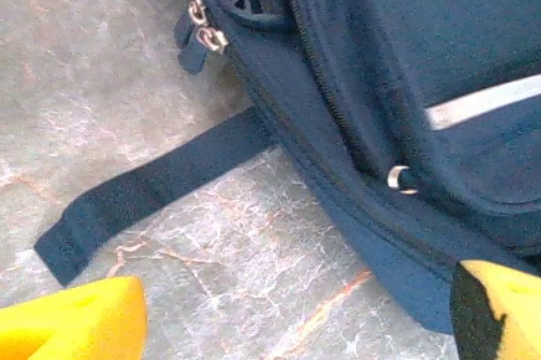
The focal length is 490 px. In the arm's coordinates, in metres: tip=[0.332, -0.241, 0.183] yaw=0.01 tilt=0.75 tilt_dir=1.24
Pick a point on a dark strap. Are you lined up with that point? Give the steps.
Dark strap: pixel (148, 200)
Where the gripper would land if lowered vertically: (201, 252)
Error right in the picture ≈ -0.028 m
Error up in the picture ≈ 0.026 m
Picture right, in the arm's axes = (cos(yaw), sin(yaw)) = (cos(0.01), sin(0.01)) = (1.000, 0.010)
Picture up, in the arm's axes = (-sin(yaw), cos(yaw)) = (-0.010, 1.000)
Move = error right · picture right + error up · picture up = -0.028 · (1.000, 0.010) + 0.026 · (-0.010, 1.000) = (-0.028, 0.026) m
New position = tip + move = (0.332, -0.241) + (-0.028, 0.026) = (0.304, -0.215) m
Length of the move = √((-0.028)² + 0.026²) = 0.038 m
Lined up (within 0.02 m)? 0.038 ≥ 0.02, so no
